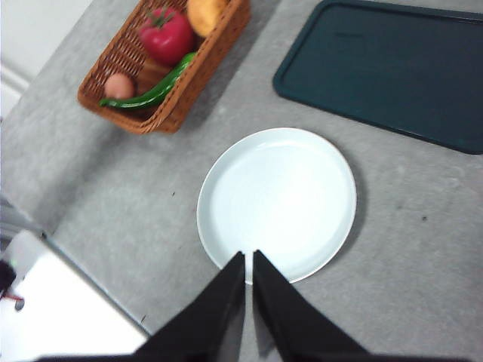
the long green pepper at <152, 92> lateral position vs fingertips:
Left by 13.2 cm.
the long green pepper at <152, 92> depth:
47.3 cm.
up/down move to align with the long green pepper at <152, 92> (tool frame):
Up by 1.4 cm.
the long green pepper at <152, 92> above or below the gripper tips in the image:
Above.
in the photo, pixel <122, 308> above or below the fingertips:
Below.
